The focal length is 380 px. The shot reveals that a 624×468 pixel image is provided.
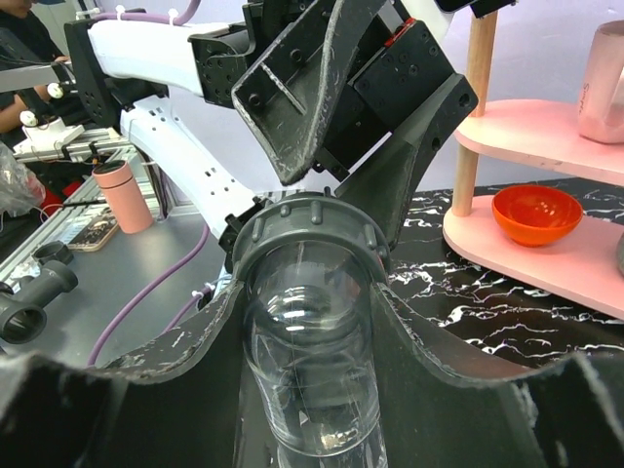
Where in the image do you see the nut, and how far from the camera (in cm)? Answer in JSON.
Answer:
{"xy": [307, 234], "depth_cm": 13.4}

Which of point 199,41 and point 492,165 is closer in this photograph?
point 199,41

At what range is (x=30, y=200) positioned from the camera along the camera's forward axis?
216.9 cm

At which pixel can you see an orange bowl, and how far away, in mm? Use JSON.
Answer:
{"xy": [534, 213], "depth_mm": 549}

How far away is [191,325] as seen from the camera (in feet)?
0.319

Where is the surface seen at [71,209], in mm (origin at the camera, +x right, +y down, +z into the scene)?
(-559, -67, 866)

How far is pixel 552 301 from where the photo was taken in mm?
496

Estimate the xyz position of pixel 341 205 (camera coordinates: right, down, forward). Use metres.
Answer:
(0.010, -0.012, 0.144)

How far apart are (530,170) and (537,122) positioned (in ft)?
0.910

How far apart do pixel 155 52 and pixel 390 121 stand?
26.9cm

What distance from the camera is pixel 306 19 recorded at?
0.596 ft

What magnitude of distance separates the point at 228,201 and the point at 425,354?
0.419m

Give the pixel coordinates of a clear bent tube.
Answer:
[312,380]

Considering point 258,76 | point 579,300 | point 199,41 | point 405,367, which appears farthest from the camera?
point 579,300

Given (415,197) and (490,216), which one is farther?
(415,197)

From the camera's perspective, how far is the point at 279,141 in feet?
0.534

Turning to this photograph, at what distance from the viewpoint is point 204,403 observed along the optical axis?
7.8 centimetres

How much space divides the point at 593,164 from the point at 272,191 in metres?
0.572

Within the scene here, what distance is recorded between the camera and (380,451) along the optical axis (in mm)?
164

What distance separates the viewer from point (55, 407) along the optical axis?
0.039 meters
